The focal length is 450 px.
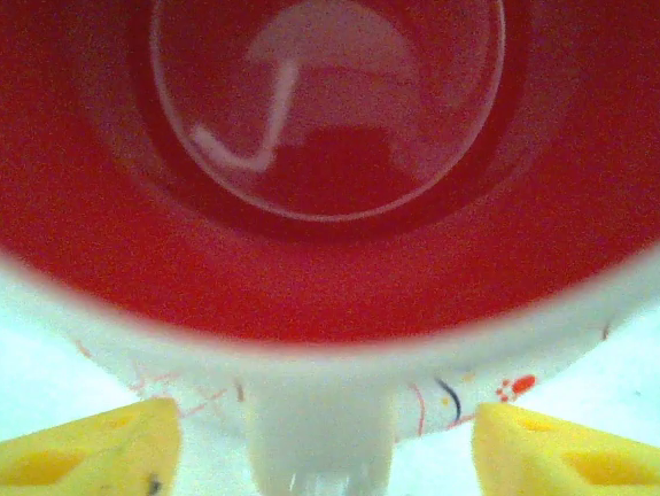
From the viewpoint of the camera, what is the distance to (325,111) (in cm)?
9.8

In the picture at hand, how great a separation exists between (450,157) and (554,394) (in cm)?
6.7

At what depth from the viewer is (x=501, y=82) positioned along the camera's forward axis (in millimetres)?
105

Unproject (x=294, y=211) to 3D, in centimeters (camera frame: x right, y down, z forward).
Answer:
(-0.8, -0.8, 9.9)

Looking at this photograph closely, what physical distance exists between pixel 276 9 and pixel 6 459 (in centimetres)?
9.7

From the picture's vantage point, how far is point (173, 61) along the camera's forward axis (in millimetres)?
100

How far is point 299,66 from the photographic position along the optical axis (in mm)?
98

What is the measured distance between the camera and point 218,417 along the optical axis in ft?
0.377

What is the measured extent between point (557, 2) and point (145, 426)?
12.3 cm

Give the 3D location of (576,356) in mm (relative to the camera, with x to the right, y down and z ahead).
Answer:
(62, 27, 113)

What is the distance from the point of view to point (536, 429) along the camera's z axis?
0.078 m

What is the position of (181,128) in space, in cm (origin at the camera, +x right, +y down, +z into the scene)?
(-3.3, -2.6, 9.9)

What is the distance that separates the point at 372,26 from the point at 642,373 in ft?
0.355

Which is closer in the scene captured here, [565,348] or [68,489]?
[68,489]

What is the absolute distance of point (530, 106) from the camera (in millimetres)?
105

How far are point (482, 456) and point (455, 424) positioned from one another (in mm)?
26

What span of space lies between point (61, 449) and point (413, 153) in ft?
0.283

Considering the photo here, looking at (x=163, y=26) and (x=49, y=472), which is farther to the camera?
(x=163, y=26)

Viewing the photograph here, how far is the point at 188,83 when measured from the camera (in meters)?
0.100

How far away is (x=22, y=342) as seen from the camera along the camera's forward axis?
0.373 feet

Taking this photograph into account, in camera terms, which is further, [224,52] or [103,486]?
[224,52]
